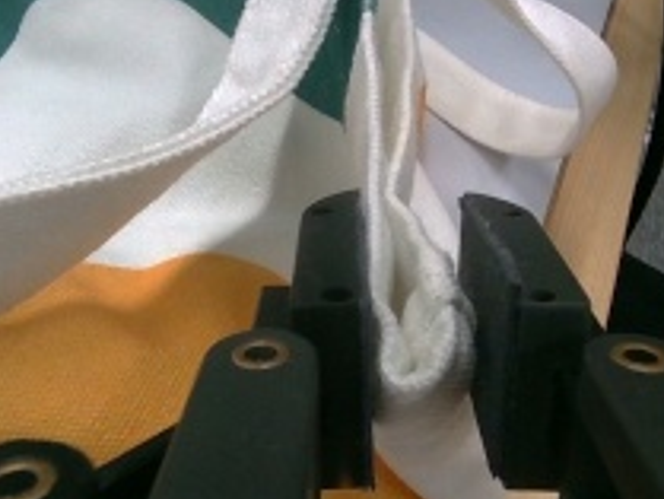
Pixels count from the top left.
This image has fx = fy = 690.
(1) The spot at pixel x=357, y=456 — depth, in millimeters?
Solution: 87mm
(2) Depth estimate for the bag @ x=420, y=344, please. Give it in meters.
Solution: 0.096m
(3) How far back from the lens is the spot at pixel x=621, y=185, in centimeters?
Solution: 26.9cm
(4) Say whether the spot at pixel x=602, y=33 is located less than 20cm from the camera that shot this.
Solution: No
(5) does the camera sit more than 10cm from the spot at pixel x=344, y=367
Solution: No
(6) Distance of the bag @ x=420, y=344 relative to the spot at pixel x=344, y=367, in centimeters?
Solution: 1.7cm
